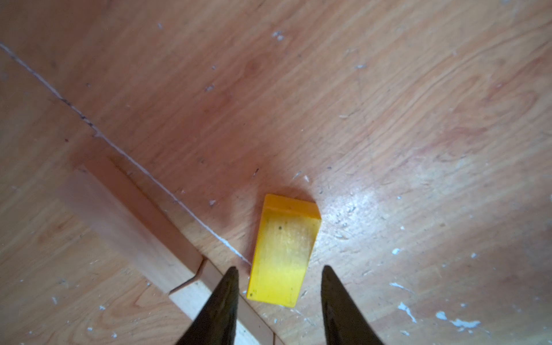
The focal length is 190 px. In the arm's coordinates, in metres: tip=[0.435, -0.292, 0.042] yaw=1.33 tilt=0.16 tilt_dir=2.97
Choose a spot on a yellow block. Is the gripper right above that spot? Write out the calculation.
Yellow block: at (284, 251)
Spot straight below the gripper: (279, 264)
Offset right in the image ~ 0.003 m
Offset up in the image ~ 0.007 m
Image right, in the arm's axes = (cos(yaw), sin(yaw)) = (cos(1.33), sin(1.33)) = (0.238, 0.971)
Image up, in the arm's axes = (-sin(yaw), cos(yaw)) = (-0.971, 0.238)
Move = offset right * image right + offset up * image up = 0.003 * (0.238, 0.971) + 0.007 * (-0.971, 0.238) = (-0.006, 0.005) m
Target = tip + move = (0.435, -0.292) + (-0.006, 0.005) = (0.429, -0.287) m
Distance to move = sqrt((-0.006)**2 + 0.005**2) = 0.008 m
Lined up (within 0.02 m)? 0.008 < 0.02, so yes
